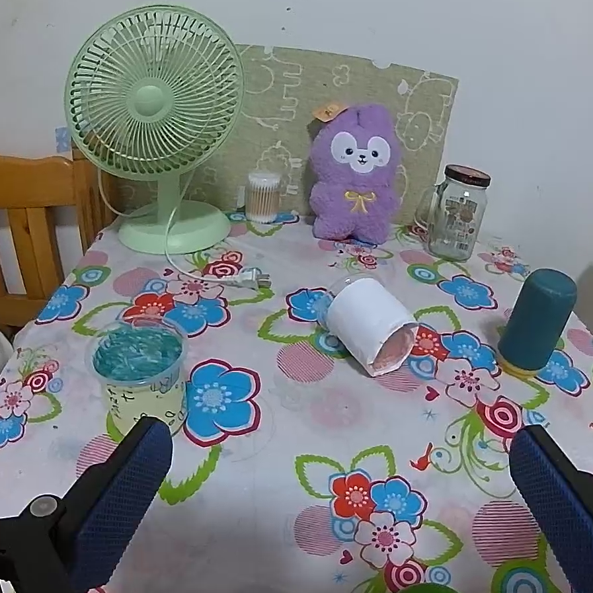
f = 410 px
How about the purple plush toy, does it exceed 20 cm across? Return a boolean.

false

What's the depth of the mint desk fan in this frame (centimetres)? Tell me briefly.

The depth is 36.0 cm.

